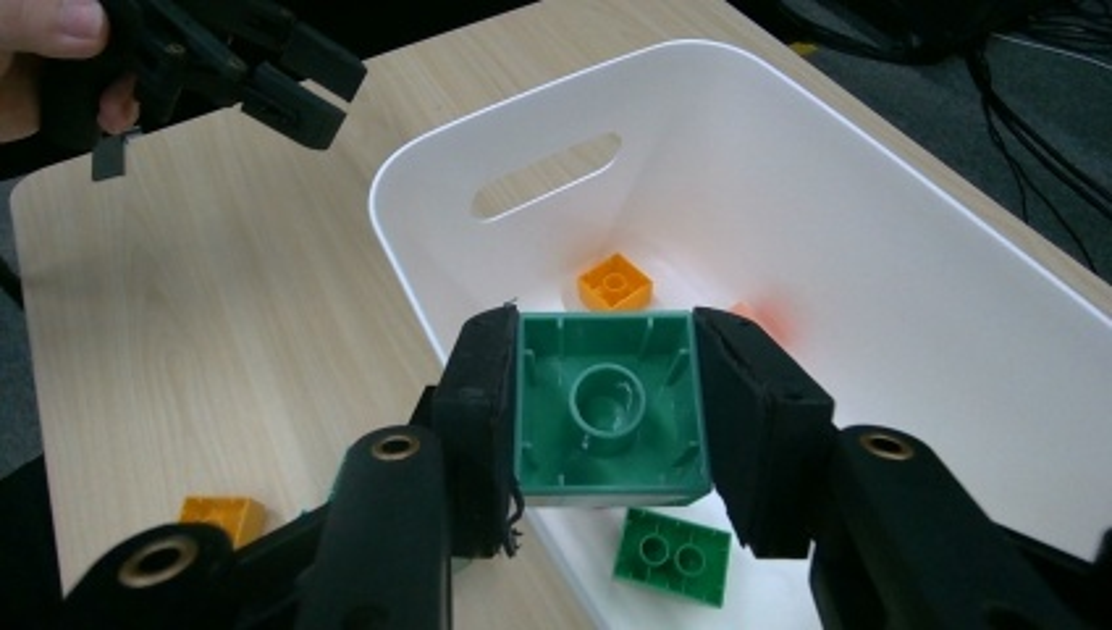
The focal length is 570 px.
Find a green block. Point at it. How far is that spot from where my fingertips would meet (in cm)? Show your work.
Where the fingertips would meet: at (599, 358), depth ≈ 11.2 cm
Green block: at (672, 552), depth ≈ 25.4 cm
Forward = object depth - fingertip depth = 25.4 - 11.2 = 14.2 cm
Right of the fingertips ≈ 4.4 cm
Down from the fingertips ≈ 9.7 cm
Total distance = √(forward² + right² + down²) = √(14.2² + 4.4² + 9.7²) = 17.8 cm
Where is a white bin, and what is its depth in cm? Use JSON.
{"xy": [769, 216], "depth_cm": 28.0}
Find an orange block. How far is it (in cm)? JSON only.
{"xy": [234, 513], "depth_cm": 27.3}
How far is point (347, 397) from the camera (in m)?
0.321
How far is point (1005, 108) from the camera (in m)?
1.345
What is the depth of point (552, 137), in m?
0.255
